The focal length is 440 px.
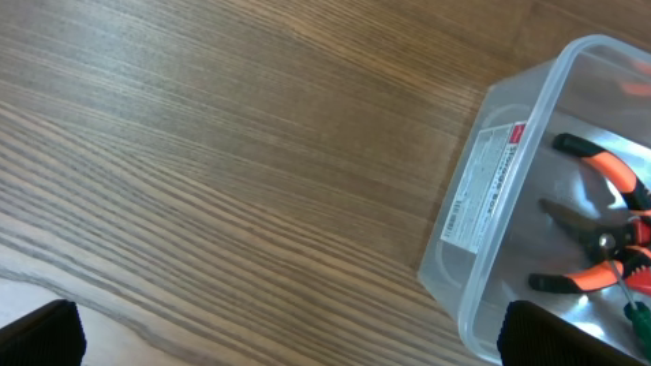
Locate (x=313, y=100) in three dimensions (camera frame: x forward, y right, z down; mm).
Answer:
(316, -9, -59)

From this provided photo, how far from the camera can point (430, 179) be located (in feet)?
1.095

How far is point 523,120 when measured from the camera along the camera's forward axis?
24.3 centimetres

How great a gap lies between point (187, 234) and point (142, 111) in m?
0.092

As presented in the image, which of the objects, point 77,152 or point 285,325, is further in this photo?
point 285,325

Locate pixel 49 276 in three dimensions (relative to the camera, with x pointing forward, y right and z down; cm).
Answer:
(29.7, -19.2, 6.5)

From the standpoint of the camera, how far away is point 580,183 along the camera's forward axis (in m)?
0.352

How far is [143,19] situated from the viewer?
0.294 metres

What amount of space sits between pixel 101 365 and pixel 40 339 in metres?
0.273

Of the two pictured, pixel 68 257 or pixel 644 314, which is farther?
pixel 644 314

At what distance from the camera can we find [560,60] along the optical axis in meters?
0.236

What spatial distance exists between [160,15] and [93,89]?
0.226 ft

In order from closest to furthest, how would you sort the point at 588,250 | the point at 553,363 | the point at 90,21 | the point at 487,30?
the point at 553,363 < the point at 90,21 < the point at 487,30 < the point at 588,250

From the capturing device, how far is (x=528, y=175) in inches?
13.57

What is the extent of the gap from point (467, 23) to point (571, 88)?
95 mm

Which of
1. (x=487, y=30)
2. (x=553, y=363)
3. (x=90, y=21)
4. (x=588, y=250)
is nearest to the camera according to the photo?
(x=553, y=363)

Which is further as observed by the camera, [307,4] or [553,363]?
[307,4]

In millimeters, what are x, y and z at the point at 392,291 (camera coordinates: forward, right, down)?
(336, 49, 80)

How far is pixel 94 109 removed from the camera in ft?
0.963

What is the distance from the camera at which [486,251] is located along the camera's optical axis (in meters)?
0.238

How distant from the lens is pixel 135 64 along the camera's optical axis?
29.5 centimetres

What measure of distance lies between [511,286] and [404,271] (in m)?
0.085

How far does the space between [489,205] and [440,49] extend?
0.135 metres
